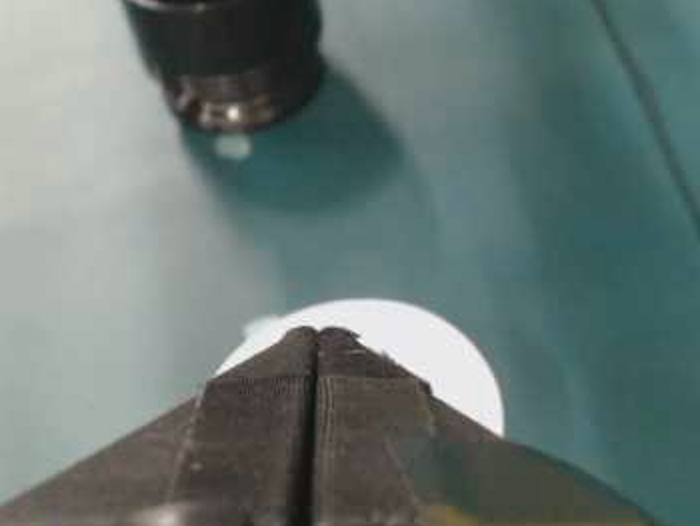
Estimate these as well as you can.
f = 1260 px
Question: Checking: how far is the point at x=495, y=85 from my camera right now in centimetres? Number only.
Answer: 48.5

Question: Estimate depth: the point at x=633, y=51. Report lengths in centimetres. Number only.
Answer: 48.7

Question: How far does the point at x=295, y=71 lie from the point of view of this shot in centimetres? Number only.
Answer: 47.8

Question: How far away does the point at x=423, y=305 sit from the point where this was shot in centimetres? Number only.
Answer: 42.0

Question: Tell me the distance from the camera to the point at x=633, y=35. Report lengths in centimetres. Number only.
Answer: 49.3

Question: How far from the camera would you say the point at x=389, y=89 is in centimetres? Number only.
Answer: 49.2

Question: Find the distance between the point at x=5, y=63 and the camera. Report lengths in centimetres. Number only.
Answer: 53.7

